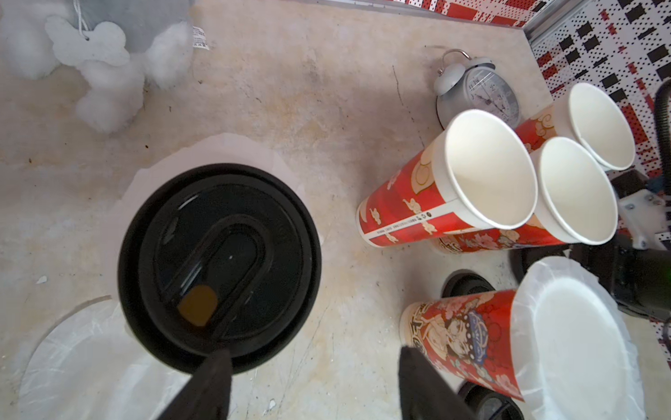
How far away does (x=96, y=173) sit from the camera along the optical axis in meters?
0.27

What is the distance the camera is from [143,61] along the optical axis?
10.44 inches

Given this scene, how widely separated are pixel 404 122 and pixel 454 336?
0.28m

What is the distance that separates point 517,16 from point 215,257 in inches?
30.50

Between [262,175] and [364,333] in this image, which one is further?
[364,333]

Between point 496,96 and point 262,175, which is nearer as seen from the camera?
point 262,175

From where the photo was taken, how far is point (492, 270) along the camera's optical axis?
0.44 m

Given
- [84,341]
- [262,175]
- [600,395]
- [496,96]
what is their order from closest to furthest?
[262,175], [600,395], [84,341], [496,96]

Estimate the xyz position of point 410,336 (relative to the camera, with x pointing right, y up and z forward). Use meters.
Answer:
(0.078, -0.125, 0.338)

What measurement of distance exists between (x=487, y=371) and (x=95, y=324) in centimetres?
31.7

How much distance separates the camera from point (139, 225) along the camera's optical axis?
0.12 metres

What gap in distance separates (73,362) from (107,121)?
19.6 centimetres

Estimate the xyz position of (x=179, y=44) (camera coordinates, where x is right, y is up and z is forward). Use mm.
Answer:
(-160, 159, 293)

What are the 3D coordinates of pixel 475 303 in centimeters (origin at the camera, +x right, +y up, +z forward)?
(11.7, -7.3, 27.0)

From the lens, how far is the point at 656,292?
0.32 m

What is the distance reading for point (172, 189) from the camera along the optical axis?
129 mm

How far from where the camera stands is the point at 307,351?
314mm

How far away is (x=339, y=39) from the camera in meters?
0.44

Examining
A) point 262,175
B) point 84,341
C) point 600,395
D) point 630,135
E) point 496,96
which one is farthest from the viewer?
point 496,96

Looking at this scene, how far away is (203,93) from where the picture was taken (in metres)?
0.34

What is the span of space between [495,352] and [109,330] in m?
0.31

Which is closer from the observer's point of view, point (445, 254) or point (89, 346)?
point (89, 346)

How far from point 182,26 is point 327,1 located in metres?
0.25
